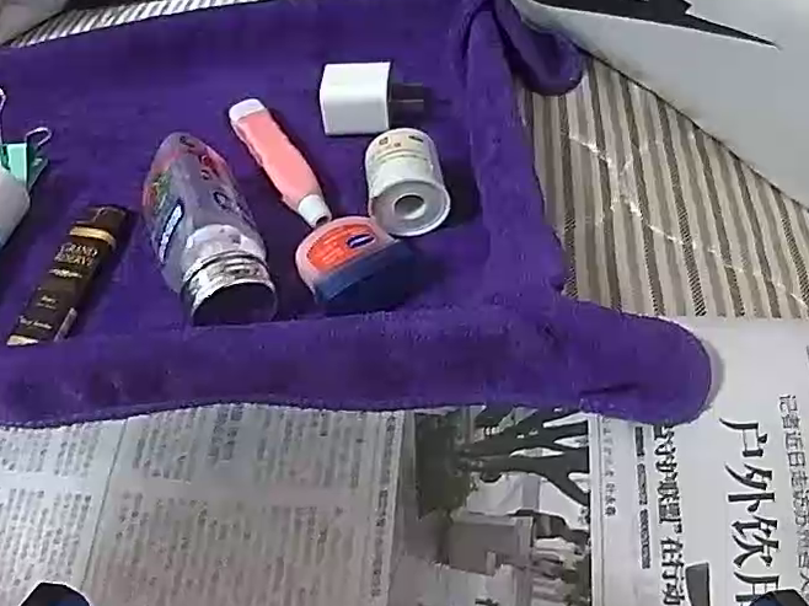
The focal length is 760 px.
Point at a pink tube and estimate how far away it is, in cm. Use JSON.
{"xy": [276, 159], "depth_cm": 29.3}
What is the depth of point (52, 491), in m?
0.238
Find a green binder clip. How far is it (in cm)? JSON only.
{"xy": [10, 149], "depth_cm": 30.4}
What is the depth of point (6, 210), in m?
0.282
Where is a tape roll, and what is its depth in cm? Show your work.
Location: (408, 182)
Edges: (386, 131), (419, 236)
Size in the image = √((419 - 386)² + (236 - 131)²) = 110 px
True size ≈ 4.1 cm
Depth = focal length × true size / size in the image = 760 × 4.1 / 110 = 28.3 cm
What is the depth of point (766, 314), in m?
0.261
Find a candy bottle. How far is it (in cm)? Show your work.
Location: (204, 228)
Edges: (156, 255), (250, 213)
Size in the image = √((250 - 156)² + (255 - 213)²) = 103 px
True size ≈ 3.6 cm
Depth = focal length × true size / size in the image = 760 × 3.6 / 103 = 26.6 cm
